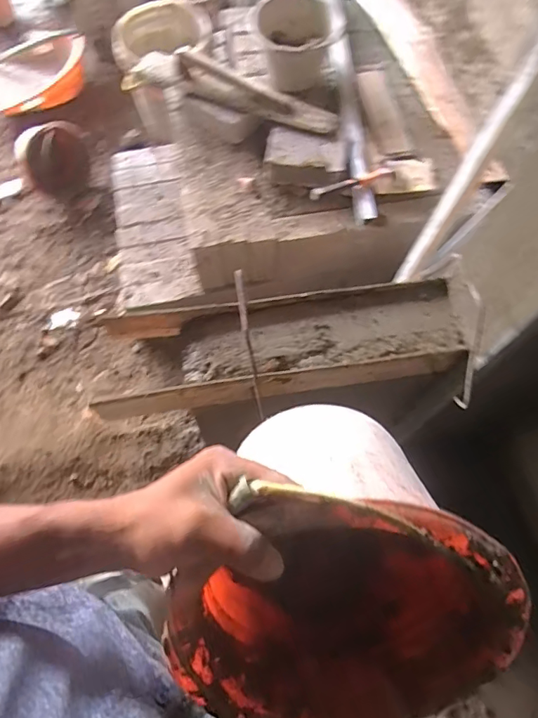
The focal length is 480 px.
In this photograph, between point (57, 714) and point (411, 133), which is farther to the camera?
point (411, 133)

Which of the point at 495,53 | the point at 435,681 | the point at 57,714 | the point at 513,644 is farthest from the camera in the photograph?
the point at 495,53

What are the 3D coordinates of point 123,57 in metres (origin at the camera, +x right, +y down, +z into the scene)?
(-0.499, -1.036, 1.648)

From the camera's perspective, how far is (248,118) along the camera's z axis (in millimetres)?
1254

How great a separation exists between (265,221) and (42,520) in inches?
41.31

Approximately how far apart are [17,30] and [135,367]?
63.89 inches

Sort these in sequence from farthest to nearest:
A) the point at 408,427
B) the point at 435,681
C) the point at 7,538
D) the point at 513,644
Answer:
the point at 408,427, the point at 435,681, the point at 513,644, the point at 7,538

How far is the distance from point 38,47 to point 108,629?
228.8 centimetres

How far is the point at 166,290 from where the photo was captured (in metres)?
1.41

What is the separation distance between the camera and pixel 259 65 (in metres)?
1.46

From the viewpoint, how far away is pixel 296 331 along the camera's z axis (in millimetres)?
805

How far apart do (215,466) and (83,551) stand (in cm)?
10.5

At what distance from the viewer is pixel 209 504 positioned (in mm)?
301

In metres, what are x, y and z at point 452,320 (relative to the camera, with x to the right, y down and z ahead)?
(0.310, -0.066, 0.809)

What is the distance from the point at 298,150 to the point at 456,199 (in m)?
0.45

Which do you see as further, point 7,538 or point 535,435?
point 535,435

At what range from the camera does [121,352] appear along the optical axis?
59.63 inches

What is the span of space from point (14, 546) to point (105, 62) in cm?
219.6

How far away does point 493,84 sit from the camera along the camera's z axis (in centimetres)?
128.2

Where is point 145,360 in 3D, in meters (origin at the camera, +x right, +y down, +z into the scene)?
(-0.388, 0.006, 1.501)

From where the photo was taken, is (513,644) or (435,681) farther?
(435,681)

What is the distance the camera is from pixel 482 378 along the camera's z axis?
116.7cm

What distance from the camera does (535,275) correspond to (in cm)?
60.8
